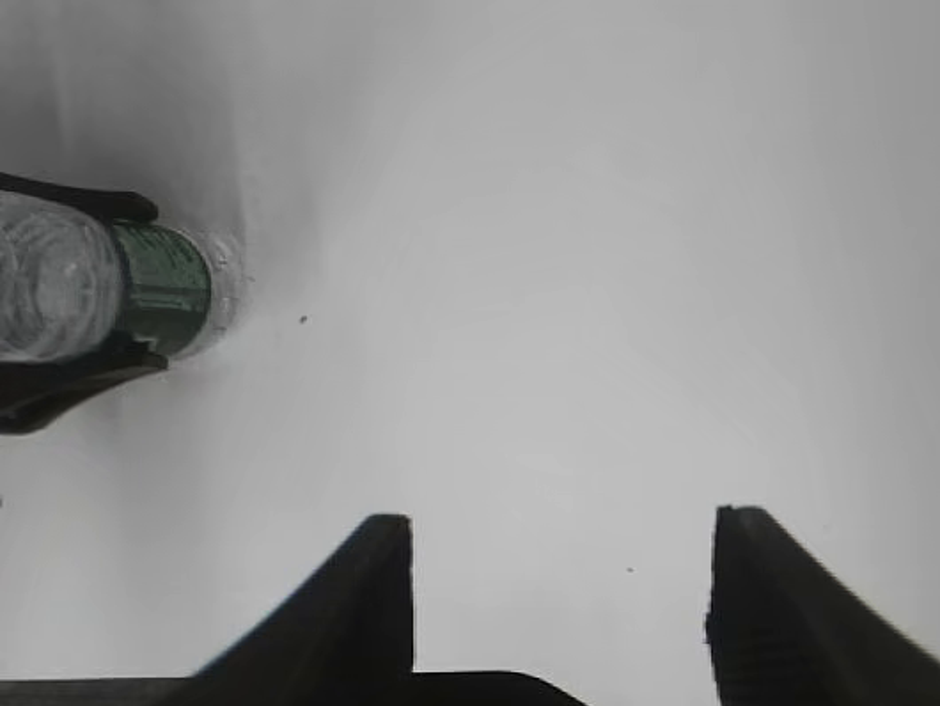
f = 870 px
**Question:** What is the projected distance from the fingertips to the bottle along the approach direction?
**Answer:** 19.3 cm

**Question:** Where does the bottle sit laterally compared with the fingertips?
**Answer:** left 16.0 cm

